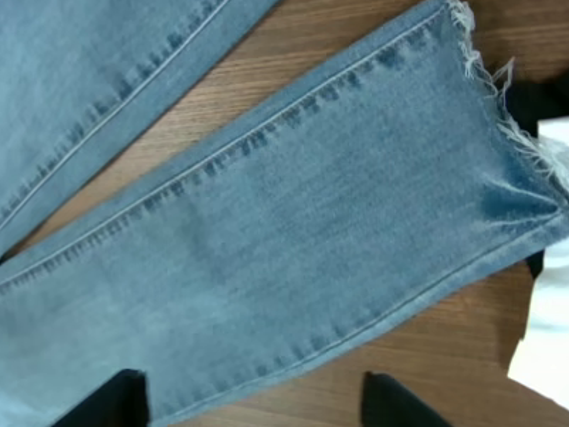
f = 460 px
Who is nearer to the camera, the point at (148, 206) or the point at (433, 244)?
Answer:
the point at (433, 244)
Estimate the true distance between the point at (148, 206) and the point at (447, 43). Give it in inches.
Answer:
7.9 inches
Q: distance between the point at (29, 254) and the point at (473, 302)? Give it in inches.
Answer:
12.6 inches
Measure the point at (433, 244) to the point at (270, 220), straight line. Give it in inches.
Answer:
3.7 inches
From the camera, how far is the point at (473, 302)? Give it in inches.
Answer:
10.0 inches
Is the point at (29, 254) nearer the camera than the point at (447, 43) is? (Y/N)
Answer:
N
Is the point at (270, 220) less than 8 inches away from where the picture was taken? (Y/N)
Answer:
N
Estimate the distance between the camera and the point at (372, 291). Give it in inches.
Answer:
10.7 inches
